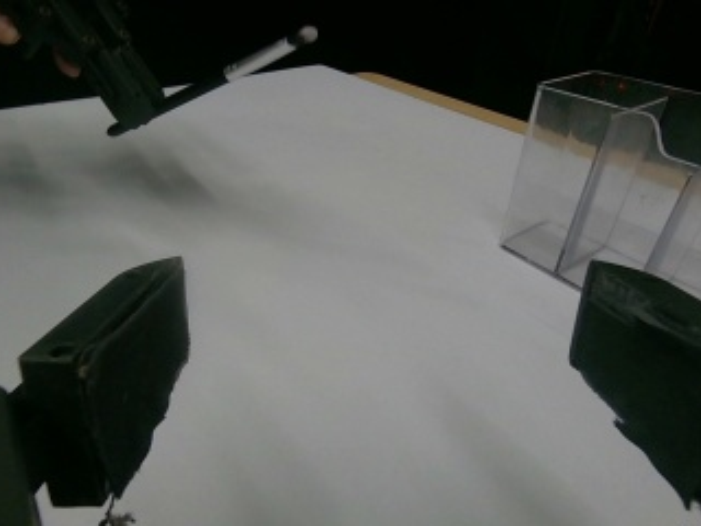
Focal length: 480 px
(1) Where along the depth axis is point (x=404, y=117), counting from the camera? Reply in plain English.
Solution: The camera sees point (x=404, y=117) at a depth of 521 mm.
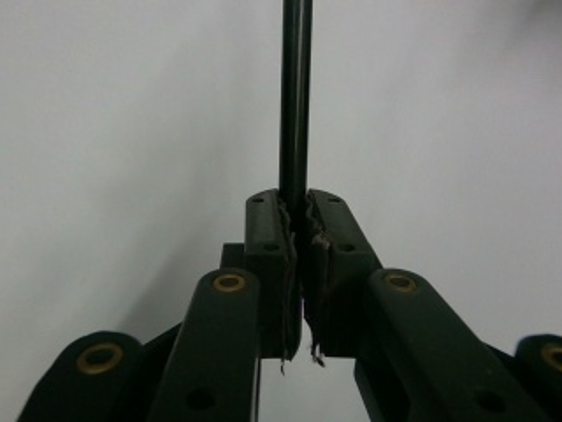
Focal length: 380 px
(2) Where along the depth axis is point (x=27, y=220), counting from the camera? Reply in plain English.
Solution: The camera sees point (x=27, y=220) at a depth of 172 mm.
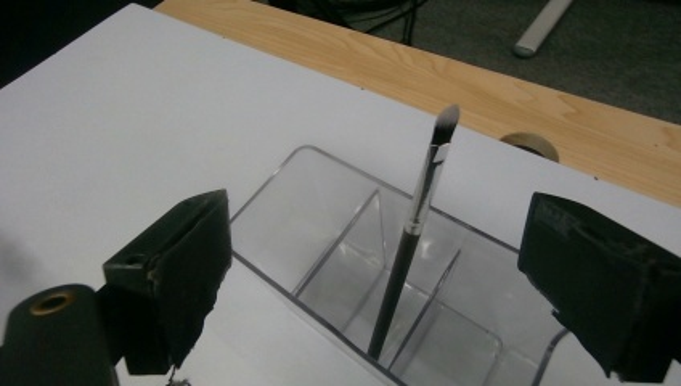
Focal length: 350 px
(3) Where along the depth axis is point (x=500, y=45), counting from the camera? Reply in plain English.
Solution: The camera sees point (x=500, y=45) at a depth of 1319 mm.
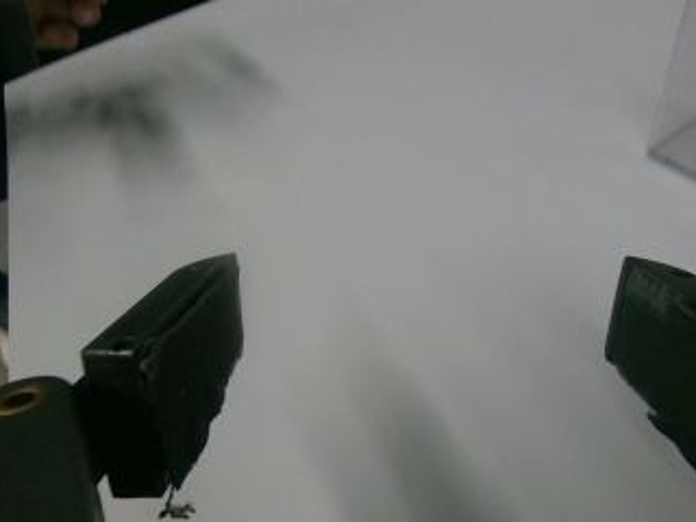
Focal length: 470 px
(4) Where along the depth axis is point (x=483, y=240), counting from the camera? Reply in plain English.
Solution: The camera sees point (x=483, y=240) at a depth of 212 mm.
